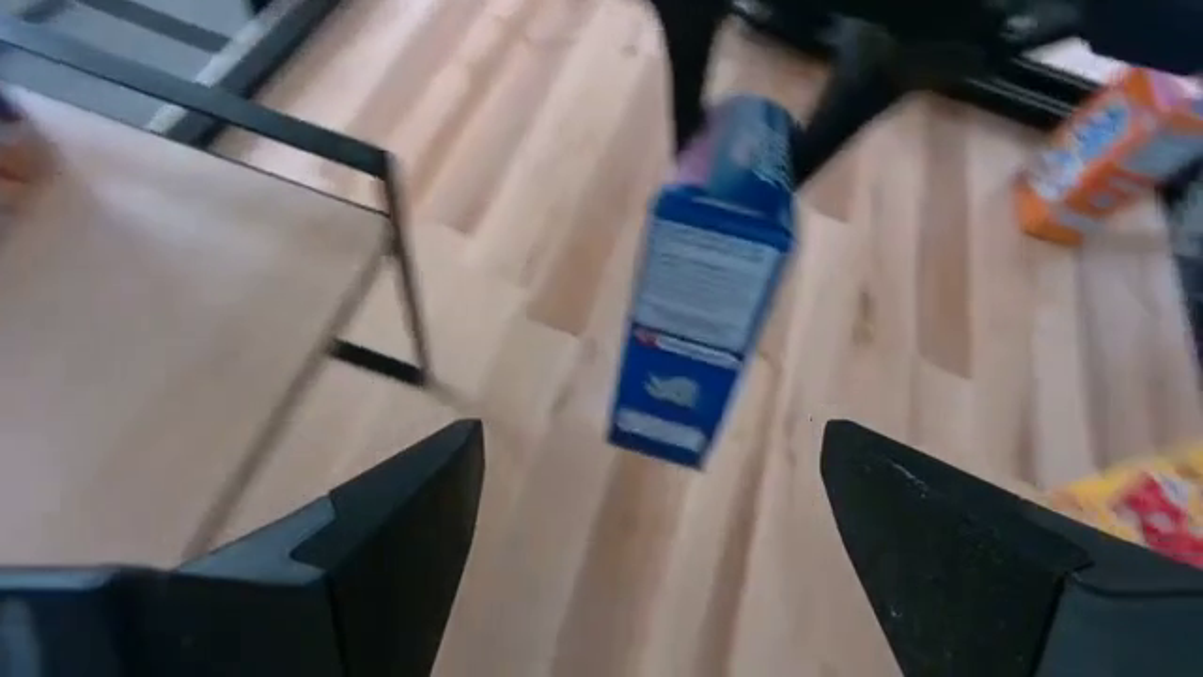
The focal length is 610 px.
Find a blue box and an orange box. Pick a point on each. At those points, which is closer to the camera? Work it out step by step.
Blue box: at (720, 224), depth ≈ 17.1 cm
Orange box: at (1124, 141), depth ≈ 42.2 cm
Compare the depths: 17.1 < 42.2
Closer: blue box
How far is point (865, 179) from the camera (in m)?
0.499
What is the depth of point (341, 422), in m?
0.336
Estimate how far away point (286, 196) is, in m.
0.223
